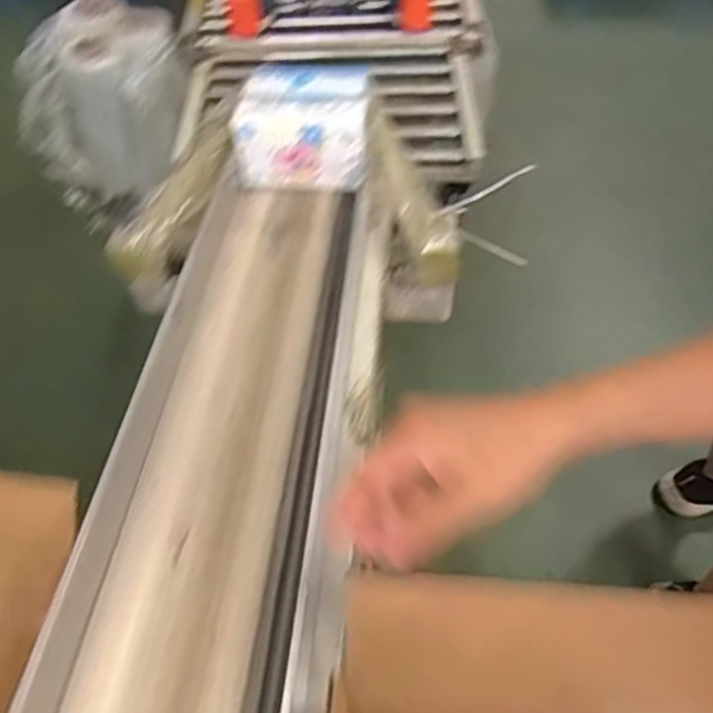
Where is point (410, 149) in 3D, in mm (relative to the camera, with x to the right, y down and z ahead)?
(104, -398, 1314)

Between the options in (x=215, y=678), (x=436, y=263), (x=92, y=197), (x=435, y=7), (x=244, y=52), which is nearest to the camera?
(x=215, y=678)

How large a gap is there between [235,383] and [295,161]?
286mm

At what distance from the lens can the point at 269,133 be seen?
2.386 ft

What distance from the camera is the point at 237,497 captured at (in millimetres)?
539

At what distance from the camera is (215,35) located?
1650 millimetres

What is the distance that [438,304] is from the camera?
69.0 cm

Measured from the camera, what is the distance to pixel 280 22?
1701mm

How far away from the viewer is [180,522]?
53.4 cm

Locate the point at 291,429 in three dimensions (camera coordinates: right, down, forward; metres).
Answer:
(-0.055, 0.062, 0.578)

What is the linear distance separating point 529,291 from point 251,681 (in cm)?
200.3

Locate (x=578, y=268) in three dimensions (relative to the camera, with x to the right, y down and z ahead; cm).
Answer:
(73.1, -28.9, 225.3)

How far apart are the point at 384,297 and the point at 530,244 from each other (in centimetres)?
164.2

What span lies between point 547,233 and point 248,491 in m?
1.832

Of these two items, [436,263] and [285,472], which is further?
[436,263]

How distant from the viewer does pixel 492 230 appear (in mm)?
2117

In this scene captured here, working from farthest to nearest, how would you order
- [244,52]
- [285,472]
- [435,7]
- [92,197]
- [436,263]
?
[92,197]
[435,7]
[244,52]
[436,263]
[285,472]

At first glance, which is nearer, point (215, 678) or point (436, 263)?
point (215, 678)

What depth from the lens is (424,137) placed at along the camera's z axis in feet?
4.364

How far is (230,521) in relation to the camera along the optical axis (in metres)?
0.528

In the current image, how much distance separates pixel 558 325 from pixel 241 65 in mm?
1416

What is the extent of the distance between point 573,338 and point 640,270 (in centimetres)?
31.7
